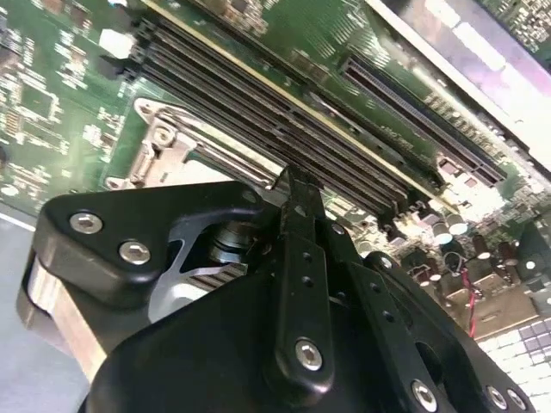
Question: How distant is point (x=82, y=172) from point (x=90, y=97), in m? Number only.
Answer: 0.049

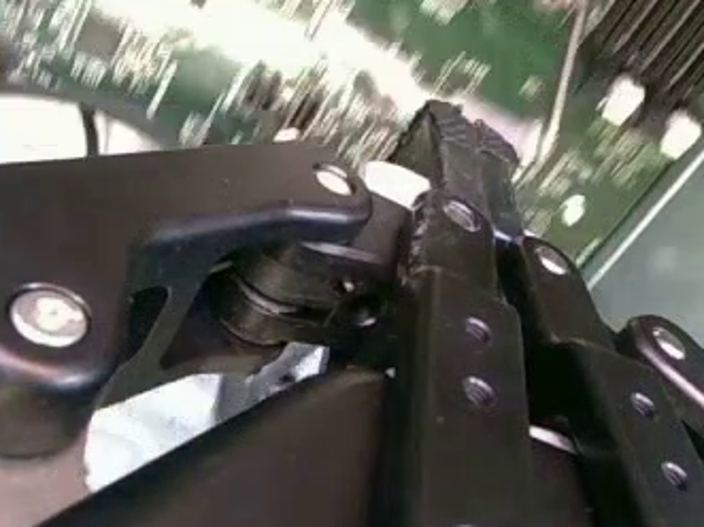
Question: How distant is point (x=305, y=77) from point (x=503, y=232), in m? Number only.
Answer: 0.122

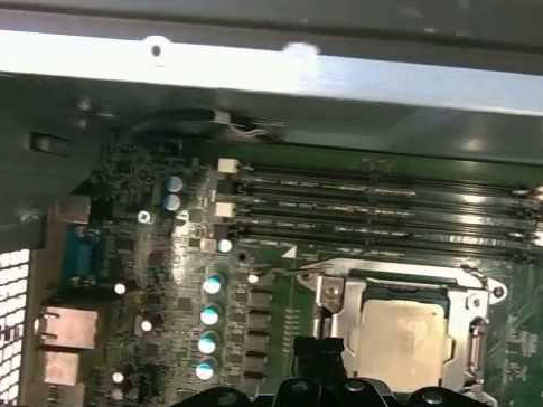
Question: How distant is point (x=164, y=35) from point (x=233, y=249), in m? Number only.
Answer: 0.159

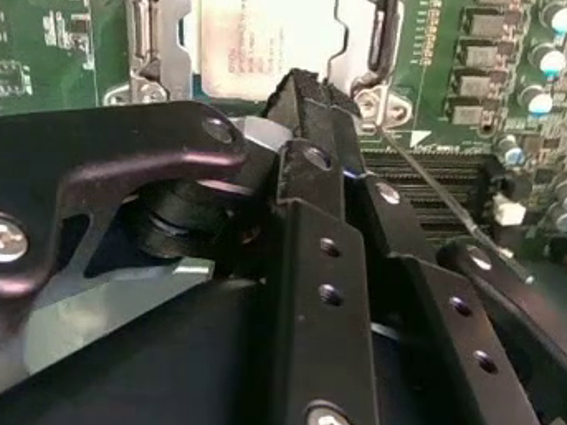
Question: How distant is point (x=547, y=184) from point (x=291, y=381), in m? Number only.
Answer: 0.201

